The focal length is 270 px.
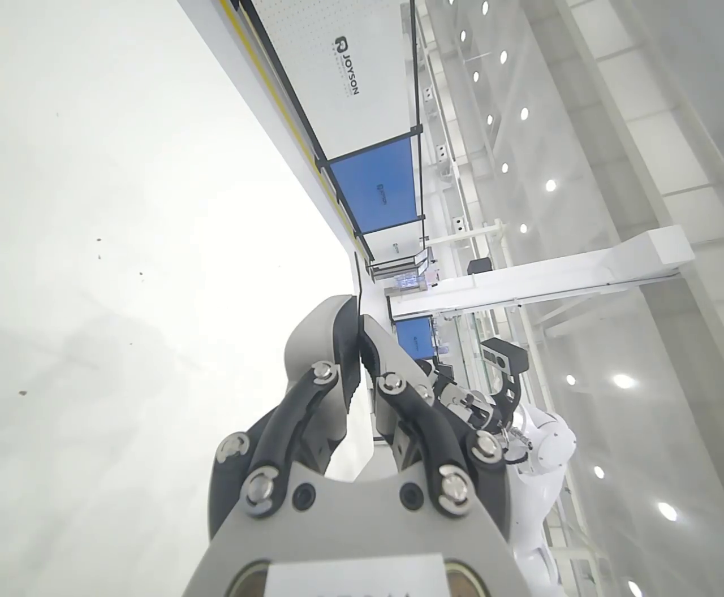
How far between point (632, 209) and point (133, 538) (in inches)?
172.21

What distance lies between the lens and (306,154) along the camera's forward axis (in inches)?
85.57

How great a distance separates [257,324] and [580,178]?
4551 mm

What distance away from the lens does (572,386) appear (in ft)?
13.35

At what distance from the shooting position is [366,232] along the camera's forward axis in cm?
335.0

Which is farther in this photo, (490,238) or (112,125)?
(490,238)

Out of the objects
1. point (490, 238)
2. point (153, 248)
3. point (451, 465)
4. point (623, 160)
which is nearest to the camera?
point (451, 465)

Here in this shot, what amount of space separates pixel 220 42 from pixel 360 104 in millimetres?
1033

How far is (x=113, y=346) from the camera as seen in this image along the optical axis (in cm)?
16.0

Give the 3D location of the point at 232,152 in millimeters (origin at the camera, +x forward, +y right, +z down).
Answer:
(314, -155, -203)

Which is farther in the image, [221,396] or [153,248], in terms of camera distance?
[221,396]

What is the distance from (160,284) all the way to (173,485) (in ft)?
0.49

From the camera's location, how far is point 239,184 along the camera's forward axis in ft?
1.04

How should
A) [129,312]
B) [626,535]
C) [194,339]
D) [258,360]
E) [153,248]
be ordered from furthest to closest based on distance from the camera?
[626,535] → [258,360] → [194,339] → [153,248] → [129,312]

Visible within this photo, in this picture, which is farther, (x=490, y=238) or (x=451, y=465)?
(x=490, y=238)

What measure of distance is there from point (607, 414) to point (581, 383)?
0.54 metres

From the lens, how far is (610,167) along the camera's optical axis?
113.17 inches

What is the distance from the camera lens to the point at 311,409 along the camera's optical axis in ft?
0.28

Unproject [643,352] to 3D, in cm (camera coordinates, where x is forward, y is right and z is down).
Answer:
(290.2, 337.9, 41.6)

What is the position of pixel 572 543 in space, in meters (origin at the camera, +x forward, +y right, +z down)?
(3.943, 3.509, 3.701)

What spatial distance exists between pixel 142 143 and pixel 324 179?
2.69 m

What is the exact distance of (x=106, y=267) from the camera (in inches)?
6.41

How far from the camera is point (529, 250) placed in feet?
14.09
